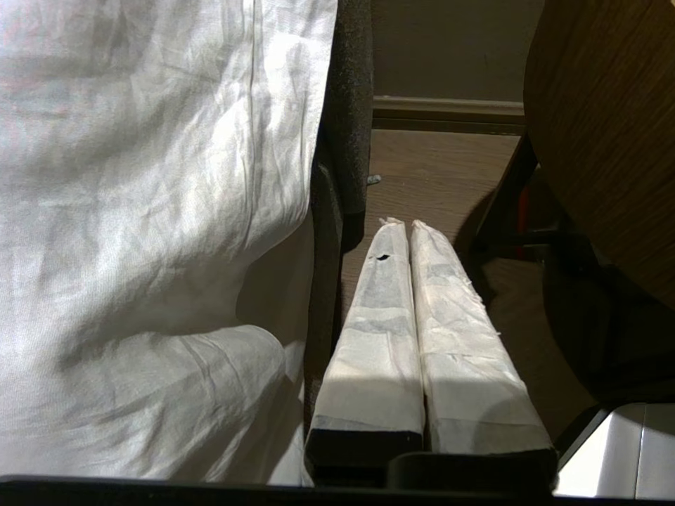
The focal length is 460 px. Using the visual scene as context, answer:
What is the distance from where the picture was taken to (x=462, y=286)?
0.103m

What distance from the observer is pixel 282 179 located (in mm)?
209

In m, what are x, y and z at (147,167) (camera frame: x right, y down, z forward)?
(-0.065, -0.029, 0.161)

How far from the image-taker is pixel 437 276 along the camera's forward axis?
0.349ft

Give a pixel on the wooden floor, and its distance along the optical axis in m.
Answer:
[437,175], 0.788 m

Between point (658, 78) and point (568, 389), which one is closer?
point (658, 78)

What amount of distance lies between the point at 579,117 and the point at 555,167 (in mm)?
46

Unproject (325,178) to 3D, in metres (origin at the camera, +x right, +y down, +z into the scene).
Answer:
(-0.012, -0.078, 0.486)

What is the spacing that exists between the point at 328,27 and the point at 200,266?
0.123 meters

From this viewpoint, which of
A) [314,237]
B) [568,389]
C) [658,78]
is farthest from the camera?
[568,389]

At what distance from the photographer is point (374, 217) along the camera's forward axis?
78.6 centimetres

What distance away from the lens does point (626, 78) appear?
8.45 inches

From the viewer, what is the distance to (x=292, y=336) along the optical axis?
0.359 meters

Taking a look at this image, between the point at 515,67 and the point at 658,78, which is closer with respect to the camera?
the point at 658,78

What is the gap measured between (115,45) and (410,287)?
124 mm

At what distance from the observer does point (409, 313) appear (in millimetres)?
97

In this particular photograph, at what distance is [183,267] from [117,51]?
0.073 m

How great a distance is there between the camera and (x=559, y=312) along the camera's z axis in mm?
705

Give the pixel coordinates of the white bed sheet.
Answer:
[96, 232]
